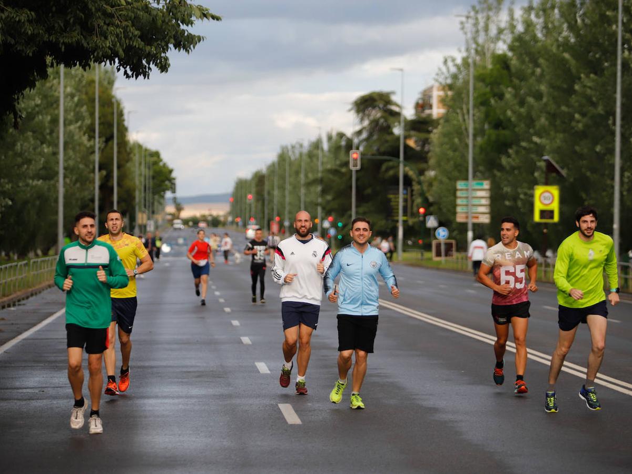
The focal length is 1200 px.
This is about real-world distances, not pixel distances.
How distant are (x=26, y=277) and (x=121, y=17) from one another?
19363 mm

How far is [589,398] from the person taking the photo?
1103 centimetres

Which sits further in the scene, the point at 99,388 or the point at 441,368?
the point at 441,368

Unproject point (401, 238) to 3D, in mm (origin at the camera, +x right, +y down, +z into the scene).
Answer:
(5445, 118, 76252)

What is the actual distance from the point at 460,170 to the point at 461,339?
53.3 meters

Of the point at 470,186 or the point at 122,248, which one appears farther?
the point at 470,186

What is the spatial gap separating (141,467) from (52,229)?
174 ft

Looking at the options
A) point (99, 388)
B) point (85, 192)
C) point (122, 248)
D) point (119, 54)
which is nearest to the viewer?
point (99, 388)

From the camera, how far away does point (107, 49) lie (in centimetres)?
1553

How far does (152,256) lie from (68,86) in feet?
31.1

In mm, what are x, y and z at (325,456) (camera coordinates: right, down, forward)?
(71, 1603, 8765)

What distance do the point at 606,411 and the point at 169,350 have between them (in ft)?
24.9

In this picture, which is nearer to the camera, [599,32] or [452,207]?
[599,32]

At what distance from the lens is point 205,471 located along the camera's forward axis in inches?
322

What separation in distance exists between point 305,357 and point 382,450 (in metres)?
3.17

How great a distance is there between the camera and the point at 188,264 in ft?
209

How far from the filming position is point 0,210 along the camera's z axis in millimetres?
41854

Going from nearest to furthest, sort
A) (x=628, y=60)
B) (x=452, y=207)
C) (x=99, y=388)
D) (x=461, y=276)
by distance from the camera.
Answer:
1. (x=99, y=388)
2. (x=628, y=60)
3. (x=461, y=276)
4. (x=452, y=207)

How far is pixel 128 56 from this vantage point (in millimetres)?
16423

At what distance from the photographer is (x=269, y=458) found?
8.66 m

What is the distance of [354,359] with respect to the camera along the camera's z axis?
1582 cm

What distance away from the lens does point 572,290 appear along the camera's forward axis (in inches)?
433

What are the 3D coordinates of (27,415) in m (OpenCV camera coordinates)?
(-2.59, 1.60, 10.81)
